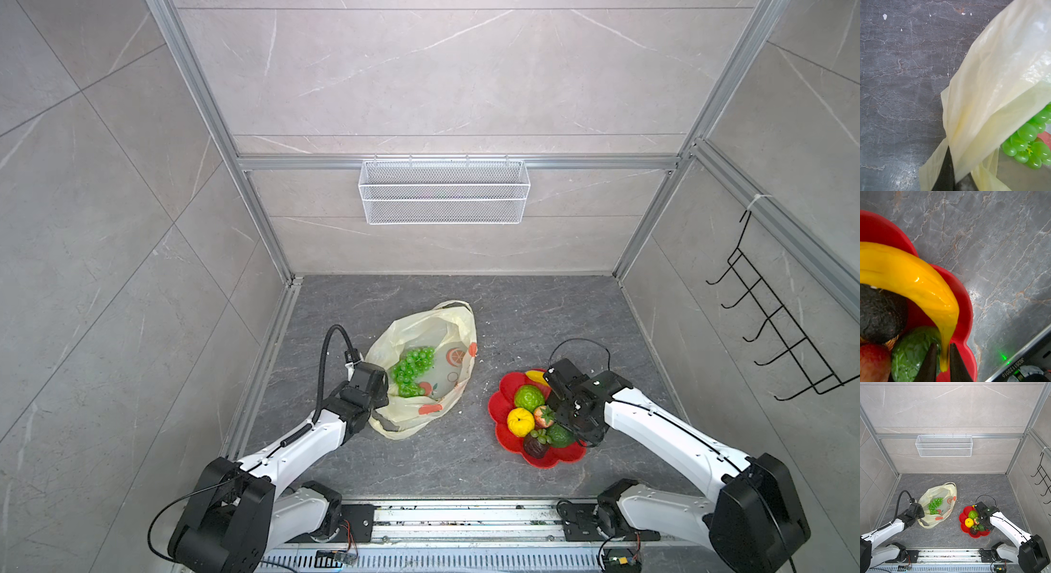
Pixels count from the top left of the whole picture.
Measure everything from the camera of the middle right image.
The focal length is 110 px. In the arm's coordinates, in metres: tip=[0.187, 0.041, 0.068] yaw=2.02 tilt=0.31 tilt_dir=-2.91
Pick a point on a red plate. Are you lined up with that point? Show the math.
Red plate: at (860, 227)
Spot straight below the gripper: (942, 347)
Error right in the image ≈ -0.068 m
Error up in the image ≈ 0.097 m
Image right, in the arm's axes = (cos(yaw), sin(yaw)) = (cos(2.02), sin(2.02)) = (-0.434, 0.901)
Image up, in the arm's axes = (-sin(yaw), cos(yaw)) = (-0.901, -0.434)
Move = error right * image right + error up * image up = -0.068 * (-0.434, 0.901) + 0.097 * (-0.901, -0.434) = (-0.058, -0.103) m
New position = tip + move = (0.187, 0.041) + (-0.058, -0.103) = (0.129, -0.062) m
Length of the move = sqrt((-0.058)^2 + (-0.103)^2) = 0.118 m
Lined up (within 0.02 m)? 0.118 >= 0.02, so no
